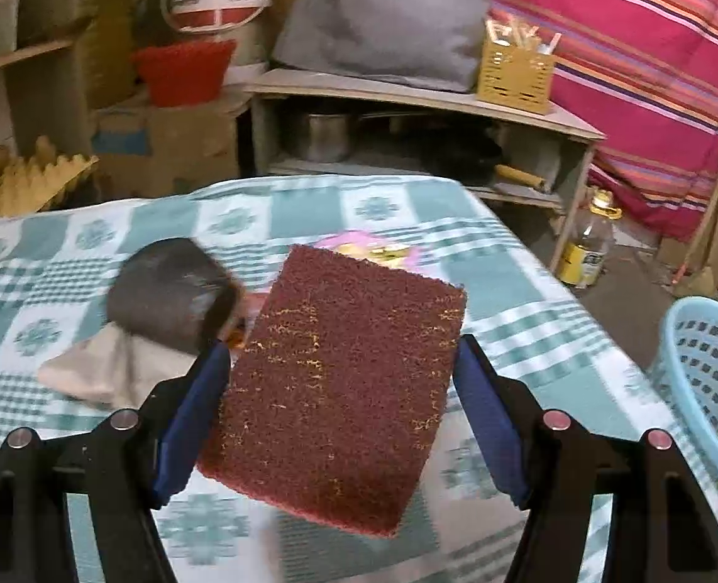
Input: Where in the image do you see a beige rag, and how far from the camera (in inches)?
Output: <113, 368>, 8.0 inches
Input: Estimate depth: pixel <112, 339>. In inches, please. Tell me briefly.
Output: I'd estimate 8.7 inches.
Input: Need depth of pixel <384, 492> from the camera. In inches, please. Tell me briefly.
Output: Depth: 3.6 inches.
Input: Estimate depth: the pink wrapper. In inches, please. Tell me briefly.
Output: Around 12.6 inches.
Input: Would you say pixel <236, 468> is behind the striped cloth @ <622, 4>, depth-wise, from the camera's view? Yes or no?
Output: no
